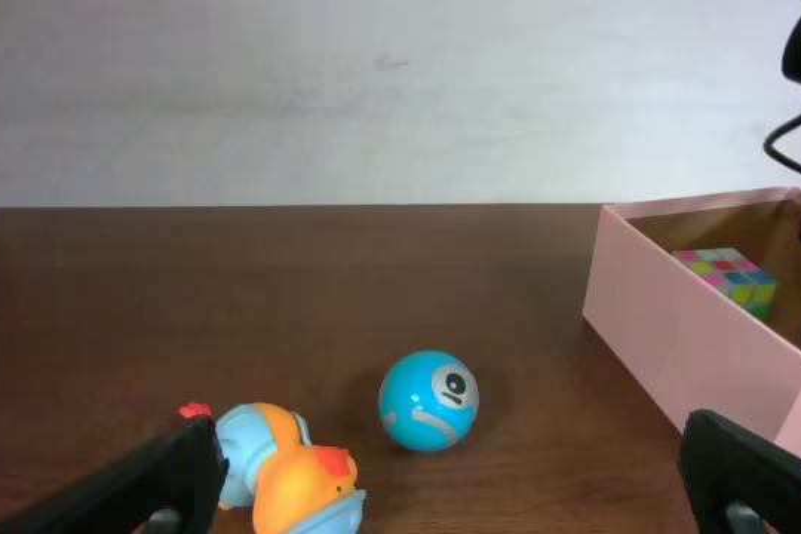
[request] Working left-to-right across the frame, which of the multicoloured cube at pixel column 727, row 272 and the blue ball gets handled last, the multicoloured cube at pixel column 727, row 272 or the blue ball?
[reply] the multicoloured cube
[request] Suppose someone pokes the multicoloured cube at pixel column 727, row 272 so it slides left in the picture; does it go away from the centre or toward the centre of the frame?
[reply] toward the centre
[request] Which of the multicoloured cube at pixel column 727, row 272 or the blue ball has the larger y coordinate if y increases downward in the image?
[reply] the blue ball
